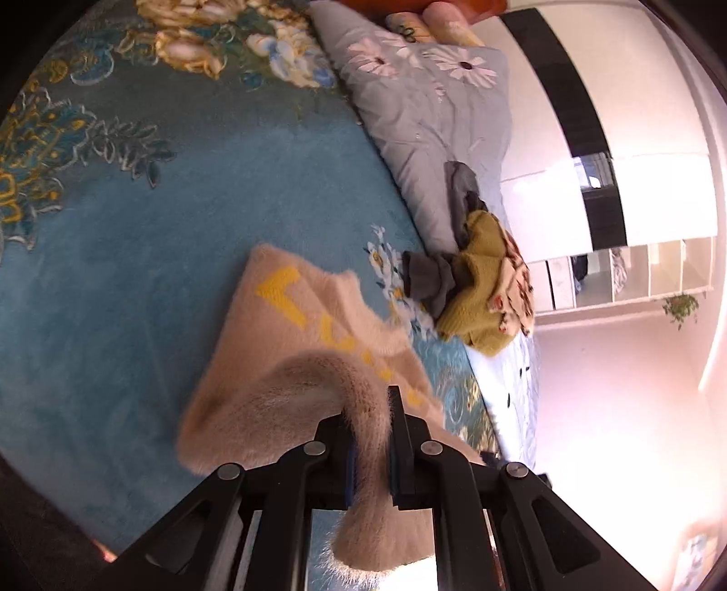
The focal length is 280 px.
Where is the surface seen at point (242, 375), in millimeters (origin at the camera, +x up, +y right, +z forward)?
(-48, -104, 214)

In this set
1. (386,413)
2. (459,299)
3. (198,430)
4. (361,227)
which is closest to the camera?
(386,413)

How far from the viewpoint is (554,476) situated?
5.745 ft

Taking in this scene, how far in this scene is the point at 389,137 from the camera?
43.9 cm

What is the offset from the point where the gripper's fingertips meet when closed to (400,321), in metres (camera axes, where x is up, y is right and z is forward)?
(0.029, 0.055, 0.324)

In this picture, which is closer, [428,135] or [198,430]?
[198,430]

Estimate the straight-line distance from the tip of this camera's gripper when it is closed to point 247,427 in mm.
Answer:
83

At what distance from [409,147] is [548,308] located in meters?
2.011

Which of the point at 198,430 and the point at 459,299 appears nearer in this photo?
the point at 198,430

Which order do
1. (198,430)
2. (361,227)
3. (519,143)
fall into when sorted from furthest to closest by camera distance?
1. (519,143)
2. (361,227)
3. (198,430)

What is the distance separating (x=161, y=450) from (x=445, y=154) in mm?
832

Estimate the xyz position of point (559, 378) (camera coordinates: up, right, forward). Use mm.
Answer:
(-644, 2069, 2450)

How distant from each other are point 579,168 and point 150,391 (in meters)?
2.089

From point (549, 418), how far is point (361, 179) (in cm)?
282.9

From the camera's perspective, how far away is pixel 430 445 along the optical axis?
0.259 ft

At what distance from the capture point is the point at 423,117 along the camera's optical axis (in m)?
0.527

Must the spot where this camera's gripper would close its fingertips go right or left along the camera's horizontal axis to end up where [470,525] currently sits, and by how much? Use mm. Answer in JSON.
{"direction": "right", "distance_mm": 23}

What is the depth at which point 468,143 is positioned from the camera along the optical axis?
30.12 inches

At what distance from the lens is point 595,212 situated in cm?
128.3

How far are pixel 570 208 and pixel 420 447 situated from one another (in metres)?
1.964

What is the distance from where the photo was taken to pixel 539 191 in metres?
1.393

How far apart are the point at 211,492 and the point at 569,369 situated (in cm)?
331.6

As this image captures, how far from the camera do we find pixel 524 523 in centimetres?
4.4

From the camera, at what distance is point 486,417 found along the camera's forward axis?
77.1 centimetres

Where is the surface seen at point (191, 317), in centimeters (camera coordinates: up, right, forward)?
(0.1, -14.9, 20.4)

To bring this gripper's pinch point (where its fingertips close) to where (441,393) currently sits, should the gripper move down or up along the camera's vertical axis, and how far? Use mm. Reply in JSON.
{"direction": "down", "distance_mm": 116}

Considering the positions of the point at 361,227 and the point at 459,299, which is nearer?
the point at 361,227
